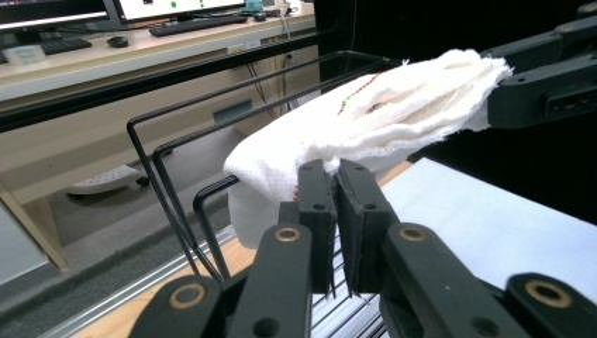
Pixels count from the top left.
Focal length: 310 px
If you stretched a string from pixel [62, 31] straight to pixel [26, 80], how long would it be?
1. 0.89 m
2. 0.27 m
3. 0.49 m

3. 0.49 m

Range to pixel [199, 48]?
1. 1.93 m
2. 1.21 m
3. 0.76 m

2. 1.21 m

Determine the distance from pixel [199, 48] to pixel [172, 133].
1. 0.17 m
2. 0.38 m
3. 0.08 m
4. 0.04 m

2. 0.38 m

Depth reading at pixel [26, 80]?
1. 0.91 m
2. 0.49 m

1. 0.91 m

